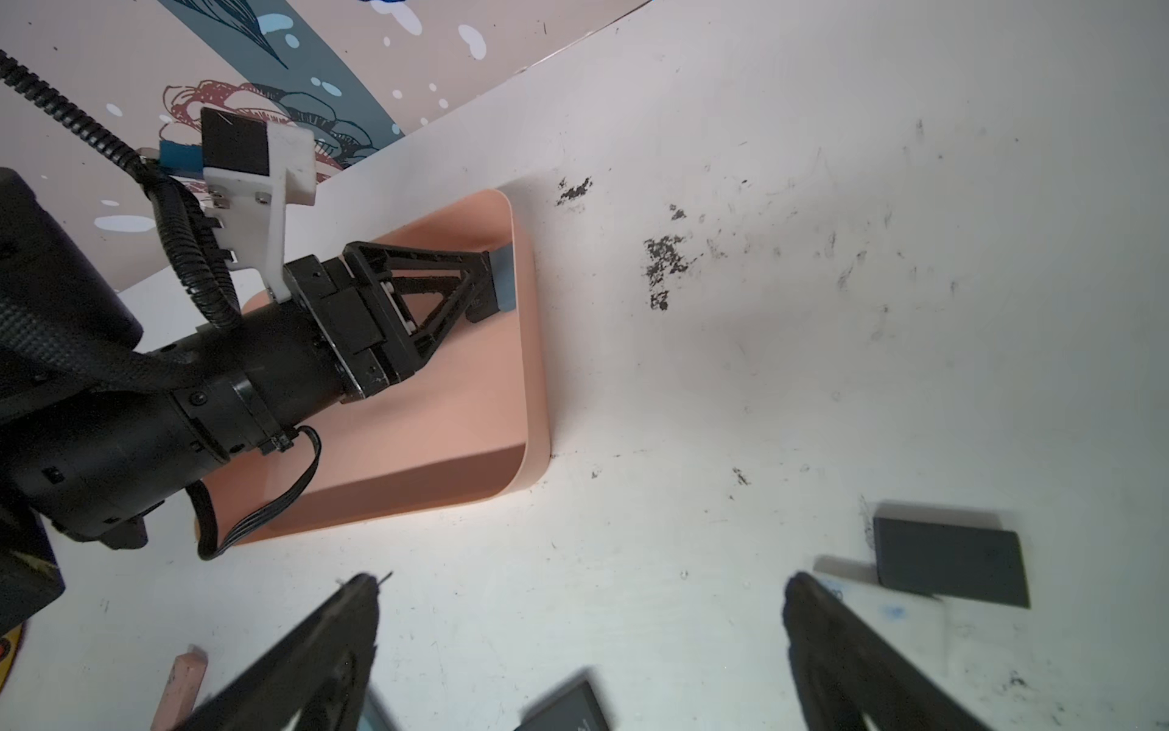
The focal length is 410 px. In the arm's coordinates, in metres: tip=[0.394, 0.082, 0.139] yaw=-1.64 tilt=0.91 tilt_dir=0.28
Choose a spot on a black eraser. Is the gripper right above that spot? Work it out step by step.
Black eraser: pixel (931, 557)
Going straight down, the gripper lands at: (684, 564)
Error right in the image: about 0.099 m
Error up in the image: about 0.006 m
Image right, in the arm's axes = (cos(yaw), sin(yaw)) = (cos(-1.64), sin(-1.64)) = (-0.069, -0.998)
Image up, in the arm's axes = (-sin(yaw), cos(yaw)) = (0.998, -0.069)
Move = error right * image right + error up * image up = 0.099 * (-0.069, -0.998) + 0.006 * (0.998, -0.069) = (-0.001, -0.099) m
New position = tip + move = (0.394, 0.082) + (-0.001, -0.099) = (0.393, -0.017) m
Length of the move = sqrt((-0.001)^2 + (-0.099)^2) = 0.099 m
Lined up (within 0.02 m)? 0.099 >= 0.02, so no
